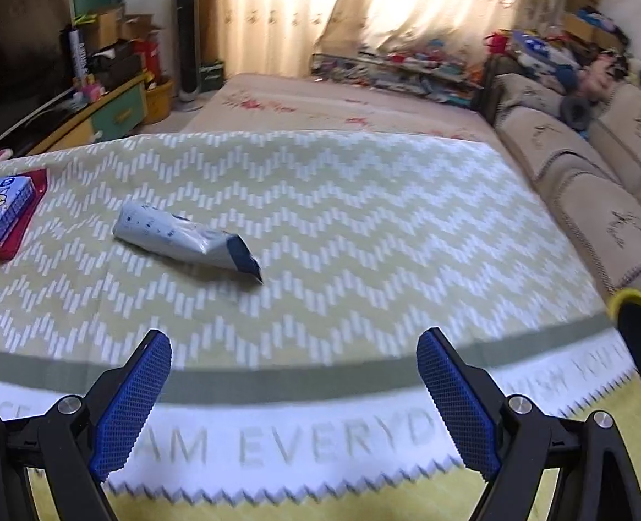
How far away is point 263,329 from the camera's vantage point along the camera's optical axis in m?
0.19

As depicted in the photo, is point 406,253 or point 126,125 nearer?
point 406,253

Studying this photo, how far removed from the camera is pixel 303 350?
18.9 cm

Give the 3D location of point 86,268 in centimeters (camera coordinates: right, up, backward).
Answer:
(-16.5, -0.8, -19.9)

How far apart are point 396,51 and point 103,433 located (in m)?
2.74

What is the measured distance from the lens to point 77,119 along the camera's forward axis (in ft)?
3.67

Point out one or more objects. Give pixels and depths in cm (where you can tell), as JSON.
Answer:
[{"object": "sofa", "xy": [623, 192]}, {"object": "covered table", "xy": [348, 236], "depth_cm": 25.7}]

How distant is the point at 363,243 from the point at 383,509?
0.18 meters

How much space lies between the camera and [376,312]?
213mm

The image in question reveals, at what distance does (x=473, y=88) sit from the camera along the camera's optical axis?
2.06 m

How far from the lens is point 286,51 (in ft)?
7.38

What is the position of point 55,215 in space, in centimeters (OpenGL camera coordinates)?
(-22.9, 3.7, -22.6)

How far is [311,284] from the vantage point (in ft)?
0.73

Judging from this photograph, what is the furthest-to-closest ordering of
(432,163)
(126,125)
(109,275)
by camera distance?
1. (126,125)
2. (432,163)
3. (109,275)

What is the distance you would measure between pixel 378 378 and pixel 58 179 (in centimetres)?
32.5

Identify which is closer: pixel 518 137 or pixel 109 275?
pixel 109 275

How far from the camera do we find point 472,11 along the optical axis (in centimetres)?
188.1

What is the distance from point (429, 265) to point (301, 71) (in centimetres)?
259.2
